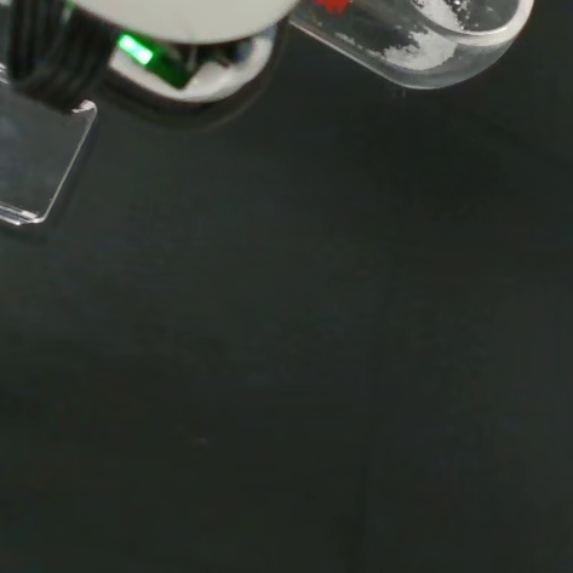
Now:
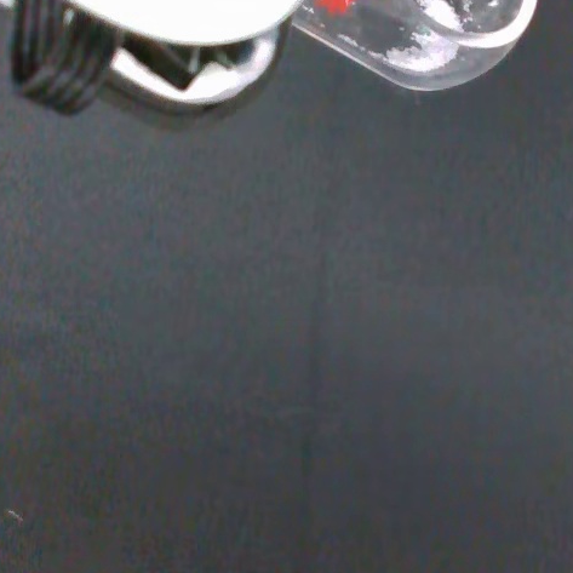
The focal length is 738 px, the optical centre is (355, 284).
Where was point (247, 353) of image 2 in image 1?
[343, 365]
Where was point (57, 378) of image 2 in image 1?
[235, 361]
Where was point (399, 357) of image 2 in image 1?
[433, 384]
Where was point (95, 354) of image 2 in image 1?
[256, 350]
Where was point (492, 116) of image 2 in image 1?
[502, 238]
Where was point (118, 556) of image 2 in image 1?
[266, 470]
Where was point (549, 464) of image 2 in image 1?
[522, 467]
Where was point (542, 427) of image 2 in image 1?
[519, 443]
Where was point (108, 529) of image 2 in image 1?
[261, 454]
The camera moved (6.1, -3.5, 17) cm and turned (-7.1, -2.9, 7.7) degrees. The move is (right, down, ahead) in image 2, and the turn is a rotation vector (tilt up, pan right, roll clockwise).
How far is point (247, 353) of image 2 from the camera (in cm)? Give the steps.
Match in image 1: (343, 365)
Lens distortion: small
Corrected for the turn = (343, 365) rotated by (7.1, 2.9, -7.7) degrees = (385, 272)
Shift in x = 385 - 247 = 138 px
Pixels from centre = 385 - 355 = 30 px
Depth = (focal length * move right - pixels from centre * move ahead) / shift = (738 * 6.1 - 30 * 17) / 138 = (4501.8 - 510) / 138 = 3991.8 / 138 = 28.9 cm
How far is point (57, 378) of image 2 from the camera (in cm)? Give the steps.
Match in image 1: (235, 361)
Lens distortion: small
Corrected for the turn = (235, 361) rotated by (7.1, 2.9, -7.7) degrees = (279, 282)
Shift in x = 279 - 57 = 222 px
Pixels from centre = 279 - 355 = -76 px
Depth = (focal length * move right - pixels from centre * move ahead) / shift = (738 * 6.1 - (-76) * 17) / 222 = (4501.8 - (-1292)) / 222 = 5793.8 / 222 = 26.1 cm
